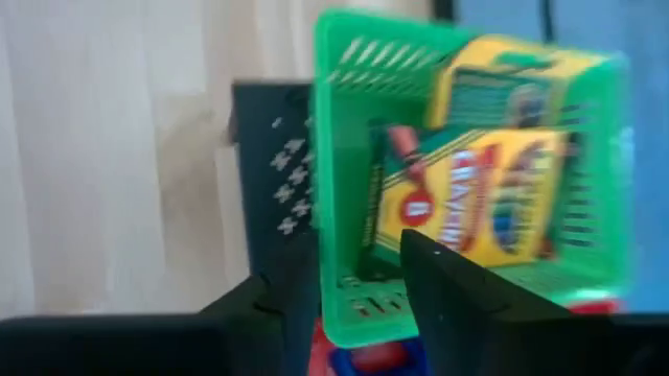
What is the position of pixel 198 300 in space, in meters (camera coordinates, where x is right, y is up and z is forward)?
(-0.118, -0.100, 0.295)

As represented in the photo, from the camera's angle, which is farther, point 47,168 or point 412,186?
point 47,168

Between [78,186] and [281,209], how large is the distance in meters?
0.20

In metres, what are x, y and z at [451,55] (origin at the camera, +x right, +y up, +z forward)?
(0.052, 0.058, 0.150)

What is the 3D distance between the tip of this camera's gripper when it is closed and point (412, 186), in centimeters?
5.6

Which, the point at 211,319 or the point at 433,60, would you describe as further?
the point at 433,60

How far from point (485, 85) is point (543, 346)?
14.6 cm

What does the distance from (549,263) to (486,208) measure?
2.05 inches

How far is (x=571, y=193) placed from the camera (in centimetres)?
18.0

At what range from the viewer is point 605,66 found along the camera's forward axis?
17.0cm

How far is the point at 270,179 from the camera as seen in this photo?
0.539 ft

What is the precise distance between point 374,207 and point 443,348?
8.4cm

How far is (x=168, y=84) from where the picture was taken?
289 millimetres

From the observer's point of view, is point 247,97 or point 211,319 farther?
point 247,97

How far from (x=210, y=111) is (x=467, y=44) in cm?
22.7

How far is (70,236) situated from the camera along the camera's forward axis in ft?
0.87

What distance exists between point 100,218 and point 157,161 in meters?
0.06

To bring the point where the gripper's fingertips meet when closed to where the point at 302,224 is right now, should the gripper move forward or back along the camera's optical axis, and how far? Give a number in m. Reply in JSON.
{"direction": "forward", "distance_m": 0.060}

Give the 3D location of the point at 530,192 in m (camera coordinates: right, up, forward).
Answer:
(0.101, -0.003, 0.173)

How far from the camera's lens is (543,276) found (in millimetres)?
168

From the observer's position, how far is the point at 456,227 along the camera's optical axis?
0.16m

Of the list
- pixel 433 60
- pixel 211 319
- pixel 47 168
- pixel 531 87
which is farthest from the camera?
pixel 47 168

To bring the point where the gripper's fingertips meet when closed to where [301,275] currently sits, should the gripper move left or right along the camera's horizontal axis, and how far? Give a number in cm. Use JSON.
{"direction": "left", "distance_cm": 1.7}

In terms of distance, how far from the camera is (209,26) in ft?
0.98

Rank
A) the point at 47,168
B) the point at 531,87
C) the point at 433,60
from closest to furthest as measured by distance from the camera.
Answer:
the point at 433,60, the point at 531,87, the point at 47,168

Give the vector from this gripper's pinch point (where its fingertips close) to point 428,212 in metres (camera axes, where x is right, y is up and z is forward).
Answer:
(0.034, 0.006, 0.049)

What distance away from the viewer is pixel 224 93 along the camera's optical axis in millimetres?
304
